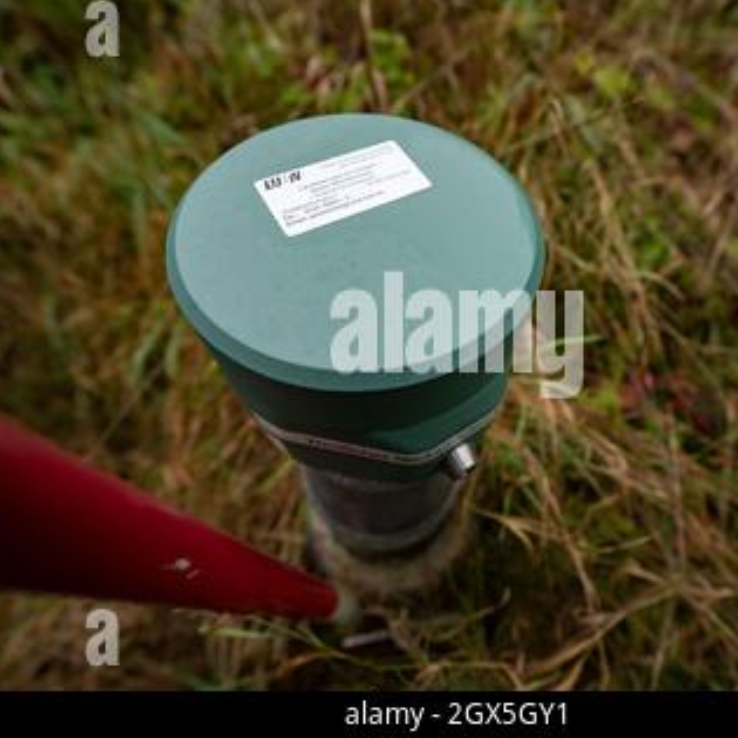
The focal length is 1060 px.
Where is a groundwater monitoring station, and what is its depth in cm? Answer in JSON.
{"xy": [364, 322], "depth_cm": 48.1}
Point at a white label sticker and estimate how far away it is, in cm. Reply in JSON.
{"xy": [340, 186], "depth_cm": 53.6}
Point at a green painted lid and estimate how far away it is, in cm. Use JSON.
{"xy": [340, 237], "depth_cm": 51.2}
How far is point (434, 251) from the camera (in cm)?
50.8
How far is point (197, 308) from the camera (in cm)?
48.7
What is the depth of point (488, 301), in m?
0.490
